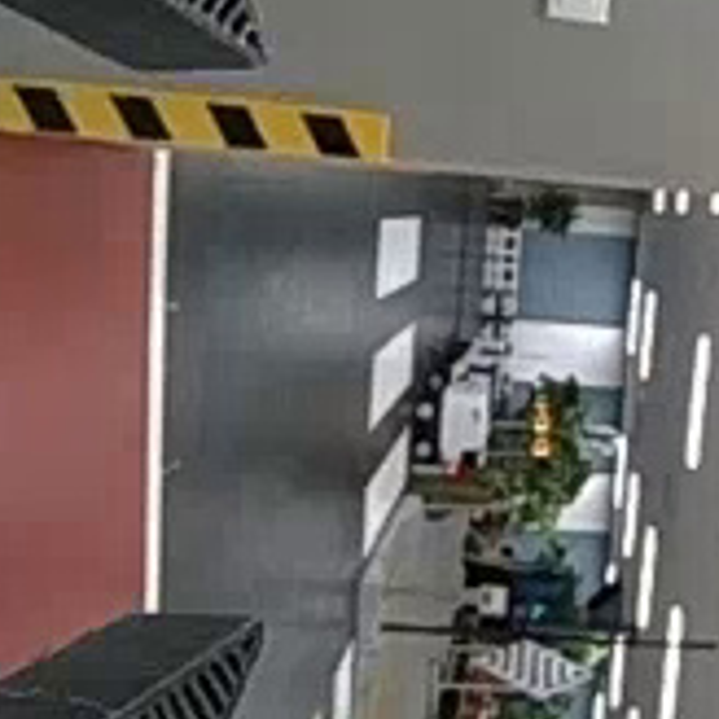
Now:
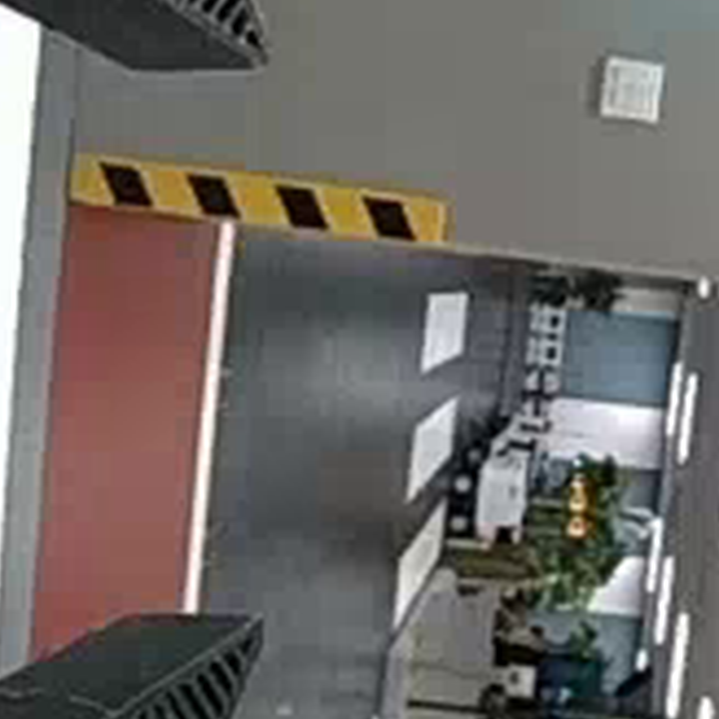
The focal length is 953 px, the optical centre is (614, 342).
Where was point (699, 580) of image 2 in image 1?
[664, 494]
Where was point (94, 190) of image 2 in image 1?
[10, 116]
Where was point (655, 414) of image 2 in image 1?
[615, 332]
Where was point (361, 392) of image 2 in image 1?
[315, 323]
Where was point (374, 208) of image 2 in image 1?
[314, 124]
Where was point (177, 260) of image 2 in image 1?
[109, 191]
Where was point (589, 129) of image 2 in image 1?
[535, 31]
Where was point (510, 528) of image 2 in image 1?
[475, 452]
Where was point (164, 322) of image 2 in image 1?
[101, 256]
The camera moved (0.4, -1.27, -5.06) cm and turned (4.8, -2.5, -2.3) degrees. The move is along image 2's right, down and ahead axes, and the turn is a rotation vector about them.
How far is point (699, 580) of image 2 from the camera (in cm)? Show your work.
Same point in image 1: (664, 494)
Lens distortion: small
Without the rotation = (664, 494) rotated by (-4.8, 2.5, 2.3) degrees = (699, 581)
Shift in y = 581 - 580 = 1 px, too small to triangulate
Depth ≈ 936.8 cm
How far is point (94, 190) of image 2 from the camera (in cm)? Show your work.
Same point in image 1: (10, 116)
Lens distortion: too large to triangulate
Depth ≈ 201.3 cm
